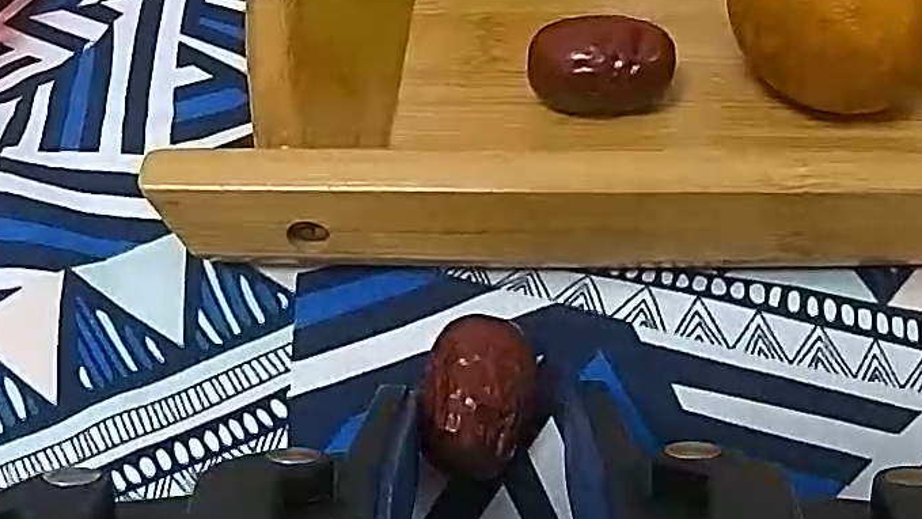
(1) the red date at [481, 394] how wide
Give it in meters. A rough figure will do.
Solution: 0.02 m.
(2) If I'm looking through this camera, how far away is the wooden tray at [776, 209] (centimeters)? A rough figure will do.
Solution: 18 cm.
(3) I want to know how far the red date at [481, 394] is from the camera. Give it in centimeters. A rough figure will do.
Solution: 16 cm.
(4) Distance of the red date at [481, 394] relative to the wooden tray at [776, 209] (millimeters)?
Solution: 65 mm.
